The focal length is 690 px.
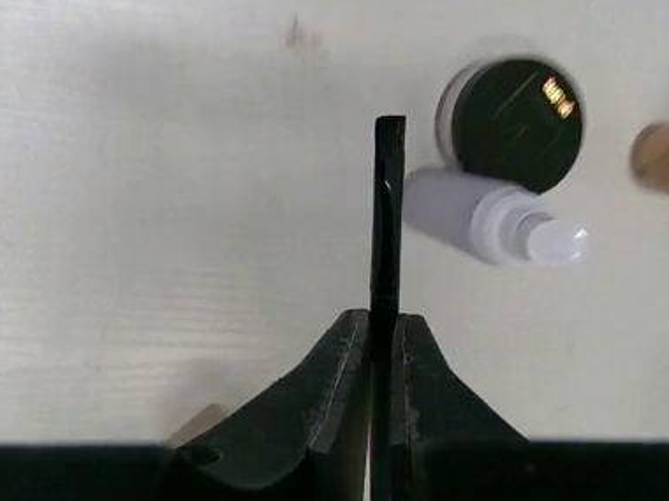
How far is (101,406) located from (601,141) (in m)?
0.259

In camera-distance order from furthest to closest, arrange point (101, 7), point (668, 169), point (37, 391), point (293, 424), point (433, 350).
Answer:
point (668, 169) → point (37, 391) → point (101, 7) → point (433, 350) → point (293, 424)

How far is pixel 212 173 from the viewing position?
285mm

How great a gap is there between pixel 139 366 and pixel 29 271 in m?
0.058

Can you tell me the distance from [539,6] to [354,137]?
0.345ft

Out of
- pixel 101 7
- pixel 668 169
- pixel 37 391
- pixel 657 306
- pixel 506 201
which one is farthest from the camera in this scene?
pixel 657 306

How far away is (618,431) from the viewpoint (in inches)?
14.76

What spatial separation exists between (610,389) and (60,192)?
0.289 meters

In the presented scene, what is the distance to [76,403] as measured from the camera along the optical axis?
29.3 centimetres

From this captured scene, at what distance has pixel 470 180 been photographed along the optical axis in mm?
259

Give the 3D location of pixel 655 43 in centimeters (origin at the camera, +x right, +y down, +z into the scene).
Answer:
(15.9, -10.3, 32.3)

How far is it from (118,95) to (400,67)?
114 mm

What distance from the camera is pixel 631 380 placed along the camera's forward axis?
369mm

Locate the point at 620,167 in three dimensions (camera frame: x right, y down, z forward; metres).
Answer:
(0.145, -0.042, 0.335)

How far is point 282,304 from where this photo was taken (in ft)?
1.004

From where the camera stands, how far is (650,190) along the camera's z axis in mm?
337

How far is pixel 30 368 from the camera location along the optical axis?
0.285 meters

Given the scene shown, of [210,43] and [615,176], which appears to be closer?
[210,43]

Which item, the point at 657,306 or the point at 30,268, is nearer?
the point at 30,268

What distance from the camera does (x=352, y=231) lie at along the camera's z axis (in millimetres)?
306

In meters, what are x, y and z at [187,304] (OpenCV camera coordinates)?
(-0.060, 0.023, 0.295)

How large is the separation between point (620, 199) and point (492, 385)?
116 mm
